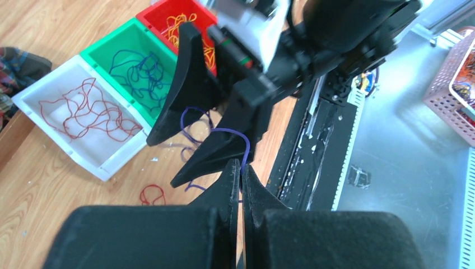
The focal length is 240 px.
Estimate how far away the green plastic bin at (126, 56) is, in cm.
44.3
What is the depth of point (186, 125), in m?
0.248
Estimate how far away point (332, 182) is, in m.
0.538
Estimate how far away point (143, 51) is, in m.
0.497
